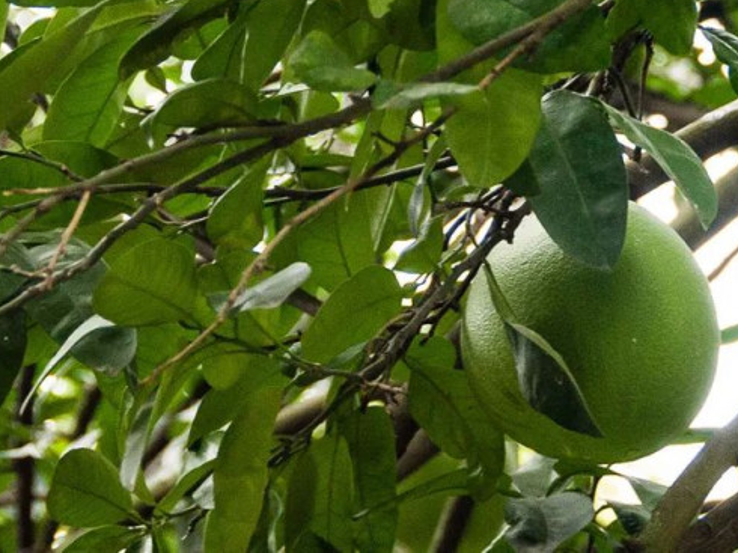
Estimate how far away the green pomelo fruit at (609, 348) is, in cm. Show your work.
Endpoints: (460, 334), (721, 334)
Actual span ≈ 12.6 cm
Span in the image = 721 - 460 = 261 px
Focal length ≈ 7140 px
Distance = focal length * actual span / span in the image = 7140 * 12.6 / 261 = 344.7 cm
